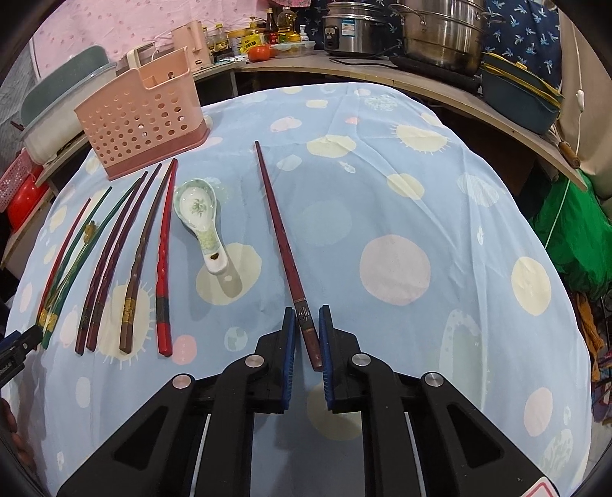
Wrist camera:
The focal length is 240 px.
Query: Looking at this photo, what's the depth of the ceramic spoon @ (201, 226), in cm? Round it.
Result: ~17 cm
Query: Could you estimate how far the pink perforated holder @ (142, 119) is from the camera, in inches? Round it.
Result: ~8 in
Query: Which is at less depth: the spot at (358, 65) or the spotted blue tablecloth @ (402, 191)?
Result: the spotted blue tablecloth @ (402, 191)
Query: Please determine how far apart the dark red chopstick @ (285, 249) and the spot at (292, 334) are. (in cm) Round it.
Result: ~7 cm
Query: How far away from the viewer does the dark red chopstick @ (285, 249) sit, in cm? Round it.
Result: ~15 cm
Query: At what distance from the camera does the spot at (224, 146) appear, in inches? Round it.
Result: ~10 in
